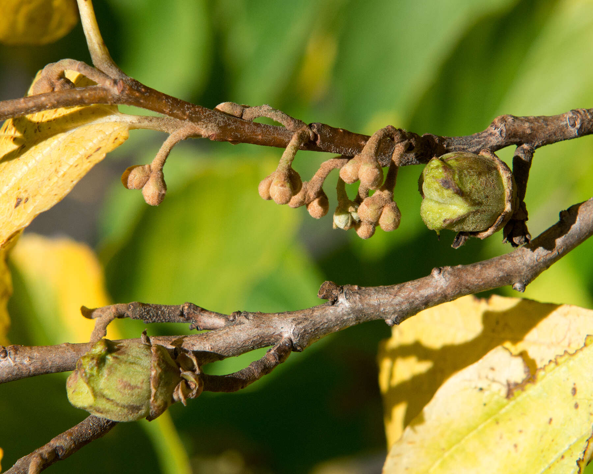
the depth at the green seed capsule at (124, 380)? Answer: Its depth is about 3.7 inches.
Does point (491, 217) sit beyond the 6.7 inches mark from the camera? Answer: No
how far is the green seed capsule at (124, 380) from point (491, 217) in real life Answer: roughly 1.9 inches
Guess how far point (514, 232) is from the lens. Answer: Close to 4.4 inches.
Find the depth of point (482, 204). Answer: Maybe 4.0 inches.
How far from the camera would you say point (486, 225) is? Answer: Estimated at 4.1 inches.
